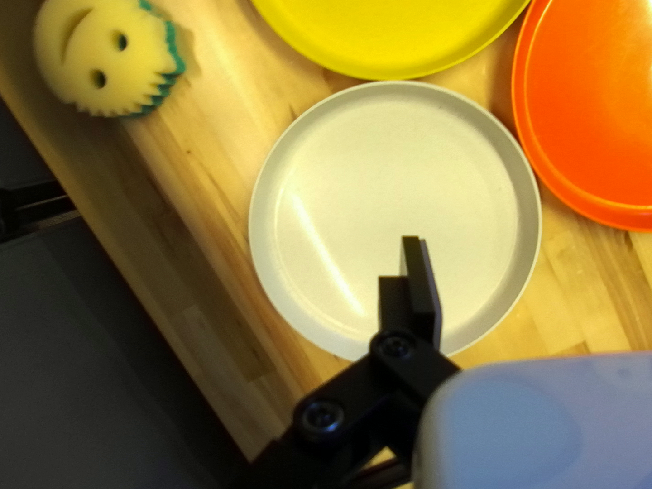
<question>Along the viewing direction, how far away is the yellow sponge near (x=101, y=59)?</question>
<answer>392 mm</answer>
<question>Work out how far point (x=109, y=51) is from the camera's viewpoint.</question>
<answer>389 mm</answer>
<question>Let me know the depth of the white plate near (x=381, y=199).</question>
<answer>426 mm</answer>
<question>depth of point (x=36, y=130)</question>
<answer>456 mm</answer>
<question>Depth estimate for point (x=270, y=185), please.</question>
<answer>428 mm</answer>
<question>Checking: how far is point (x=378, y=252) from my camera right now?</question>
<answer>439 mm</answer>
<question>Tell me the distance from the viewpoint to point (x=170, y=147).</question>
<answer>443 mm</answer>
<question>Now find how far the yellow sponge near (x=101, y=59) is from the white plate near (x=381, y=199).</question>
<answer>248 mm</answer>
